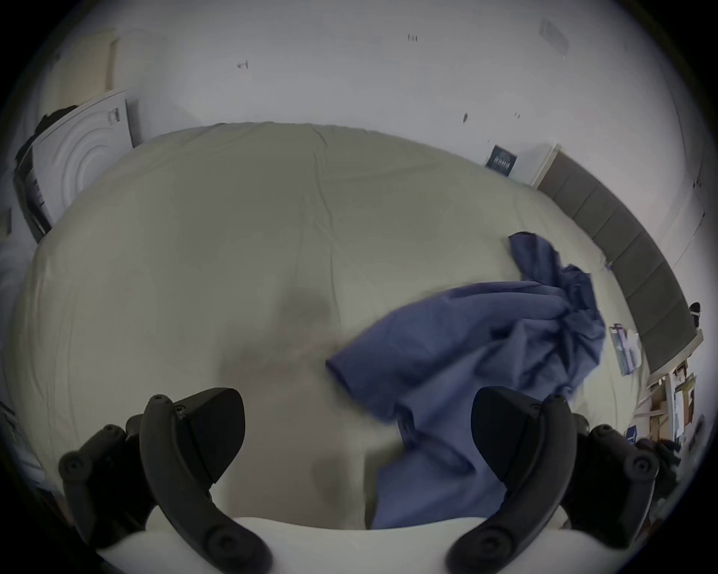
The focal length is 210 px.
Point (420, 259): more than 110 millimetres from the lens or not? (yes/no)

Yes.

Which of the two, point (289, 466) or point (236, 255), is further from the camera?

Point (236, 255).

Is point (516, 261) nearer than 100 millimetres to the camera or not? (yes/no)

No.

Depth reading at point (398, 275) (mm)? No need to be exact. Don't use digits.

One hundred seventy-one millimetres.

